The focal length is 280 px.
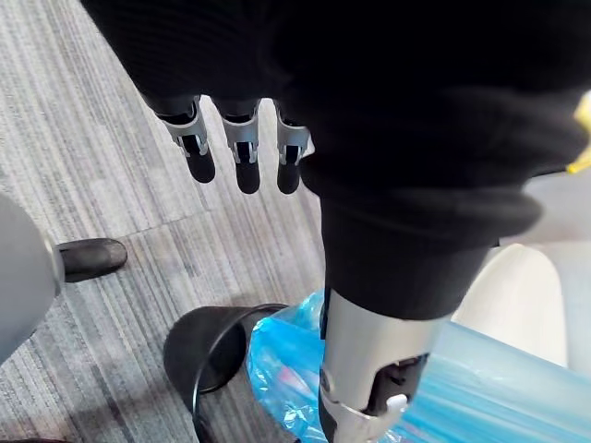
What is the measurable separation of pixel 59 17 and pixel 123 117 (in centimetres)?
19.1

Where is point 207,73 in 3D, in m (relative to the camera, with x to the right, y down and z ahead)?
(-0.025, -0.041, 0.073)

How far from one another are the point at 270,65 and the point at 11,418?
0.621 metres

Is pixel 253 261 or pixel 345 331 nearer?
pixel 345 331

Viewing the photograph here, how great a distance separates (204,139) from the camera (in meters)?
0.152

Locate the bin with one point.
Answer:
(208, 346)

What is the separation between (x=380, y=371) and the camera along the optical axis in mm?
76

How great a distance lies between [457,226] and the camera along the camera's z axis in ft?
0.184

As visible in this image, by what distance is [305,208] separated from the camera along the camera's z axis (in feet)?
2.395

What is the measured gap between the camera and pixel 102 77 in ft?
1.636

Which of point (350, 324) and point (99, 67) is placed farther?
point (99, 67)

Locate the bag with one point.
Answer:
(480,389)

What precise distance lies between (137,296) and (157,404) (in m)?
0.199

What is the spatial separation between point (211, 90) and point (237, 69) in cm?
1.6

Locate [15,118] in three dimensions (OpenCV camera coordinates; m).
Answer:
(-0.450, -0.174, 0.433)

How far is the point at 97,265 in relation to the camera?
45.0cm

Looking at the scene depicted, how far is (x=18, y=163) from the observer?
430 mm

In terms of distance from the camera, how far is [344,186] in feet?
0.198

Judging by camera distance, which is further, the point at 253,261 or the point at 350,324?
the point at 253,261
